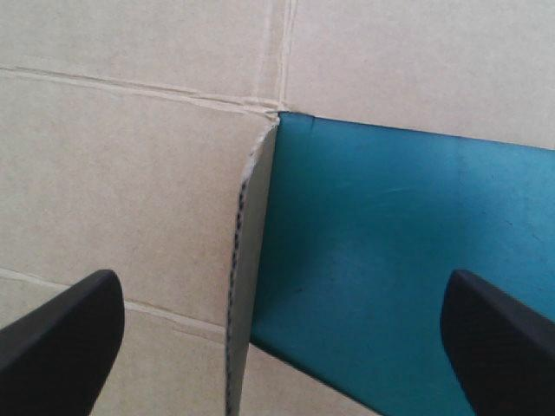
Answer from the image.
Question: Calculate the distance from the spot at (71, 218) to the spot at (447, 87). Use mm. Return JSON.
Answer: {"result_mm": 177}

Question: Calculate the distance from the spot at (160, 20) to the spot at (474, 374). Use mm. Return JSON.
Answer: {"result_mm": 170}

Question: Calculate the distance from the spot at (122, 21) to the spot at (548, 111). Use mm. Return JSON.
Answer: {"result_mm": 171}

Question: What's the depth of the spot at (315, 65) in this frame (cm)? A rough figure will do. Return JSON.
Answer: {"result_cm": 17}

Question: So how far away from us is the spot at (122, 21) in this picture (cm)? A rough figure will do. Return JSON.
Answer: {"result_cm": 19}

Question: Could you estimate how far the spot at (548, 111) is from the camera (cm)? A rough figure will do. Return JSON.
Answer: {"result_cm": 15}

